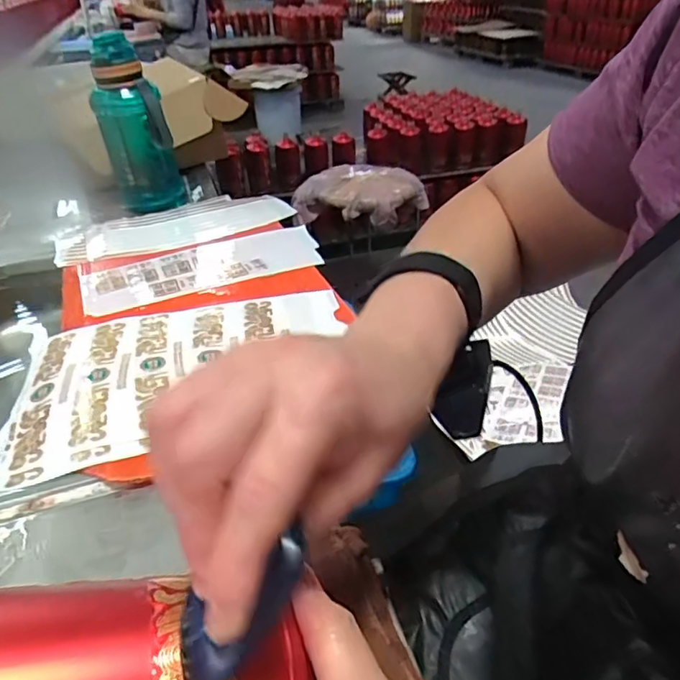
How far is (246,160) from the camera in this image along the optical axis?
6.498 ft

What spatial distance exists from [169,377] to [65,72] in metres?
1.09

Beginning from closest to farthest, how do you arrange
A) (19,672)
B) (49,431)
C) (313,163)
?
(19,672), (49,431), (313,163)

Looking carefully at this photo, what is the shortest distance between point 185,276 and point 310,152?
5.261 ft

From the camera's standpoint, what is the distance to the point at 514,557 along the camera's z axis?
0.35 m

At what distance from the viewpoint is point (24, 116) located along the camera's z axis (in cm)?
122.4

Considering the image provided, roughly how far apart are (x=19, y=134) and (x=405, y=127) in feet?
4.47

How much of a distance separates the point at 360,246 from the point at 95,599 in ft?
6.64

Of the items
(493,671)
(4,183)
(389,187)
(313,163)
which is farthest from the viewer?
(313,163)

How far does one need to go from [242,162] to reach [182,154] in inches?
41.58

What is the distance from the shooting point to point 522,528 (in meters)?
0.36

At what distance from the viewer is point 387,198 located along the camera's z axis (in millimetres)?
1550

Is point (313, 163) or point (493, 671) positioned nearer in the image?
point (493, 671)

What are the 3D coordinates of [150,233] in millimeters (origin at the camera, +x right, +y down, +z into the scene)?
(-263, -148, 775)

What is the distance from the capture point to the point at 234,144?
6.431 ft

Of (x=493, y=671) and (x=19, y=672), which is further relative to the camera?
(x=493, y=671)

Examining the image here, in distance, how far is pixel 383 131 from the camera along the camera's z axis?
2.10 metres

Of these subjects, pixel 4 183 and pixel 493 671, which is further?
pixel 4 183

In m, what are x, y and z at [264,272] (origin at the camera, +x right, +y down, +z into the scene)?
(-0.088, -0.078, 0.646)

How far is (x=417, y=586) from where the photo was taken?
42.0 cm

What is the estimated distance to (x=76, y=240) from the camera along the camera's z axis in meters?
0.76

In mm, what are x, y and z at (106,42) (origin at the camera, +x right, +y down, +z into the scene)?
(-305, -387, 728)

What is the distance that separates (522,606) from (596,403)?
0.499 ft
